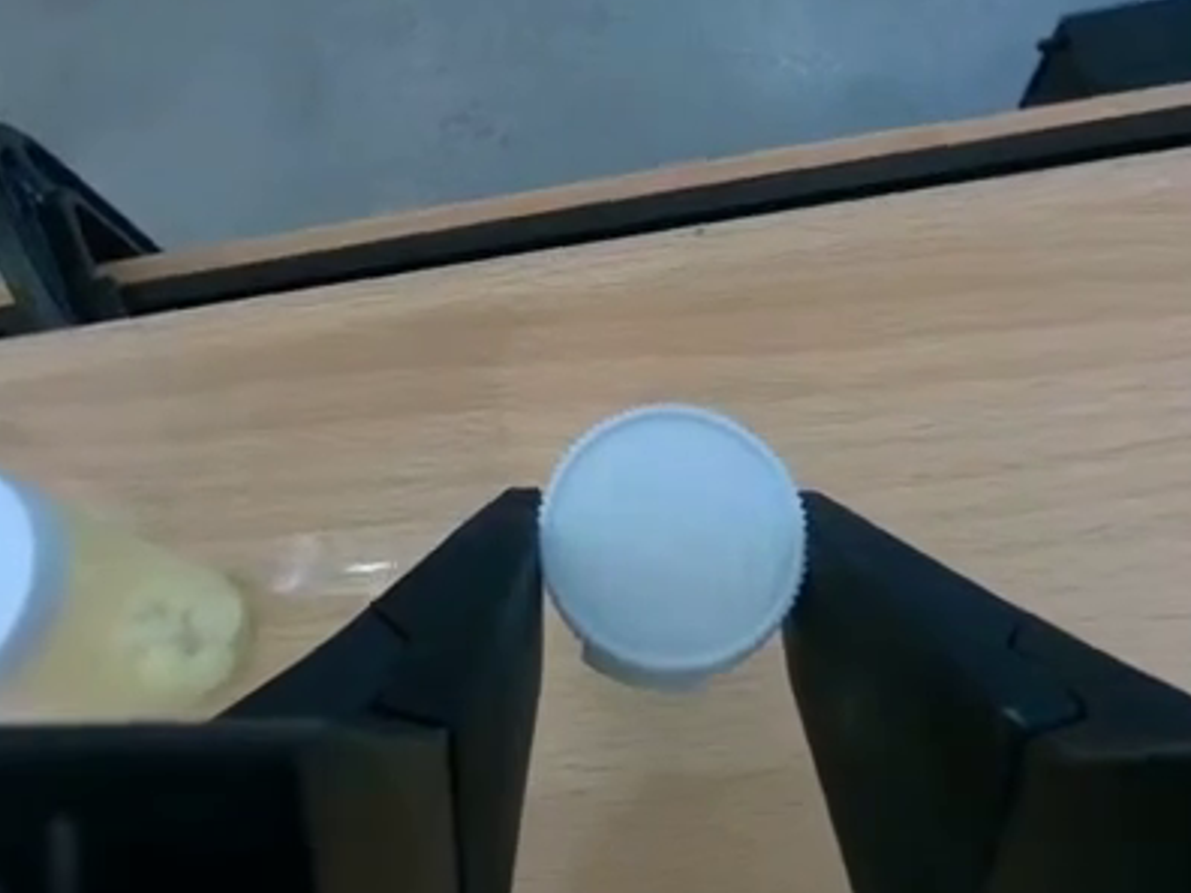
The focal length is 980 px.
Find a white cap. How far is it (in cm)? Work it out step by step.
Position in the image: (672, 506)
Endpoints: (673, 407), (673, 687)
Apparent size = 687 − 407 = 280 px
Real size ≈ 2.7 cm
Depth = focal length × real size / apparent size = 980 × 2.7 / 280 = 9.4 cm
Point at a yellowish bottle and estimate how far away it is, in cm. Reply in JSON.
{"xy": [4, 611], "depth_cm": 10.5}
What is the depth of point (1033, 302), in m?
0.16
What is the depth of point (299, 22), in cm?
133.1
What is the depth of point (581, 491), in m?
0.10
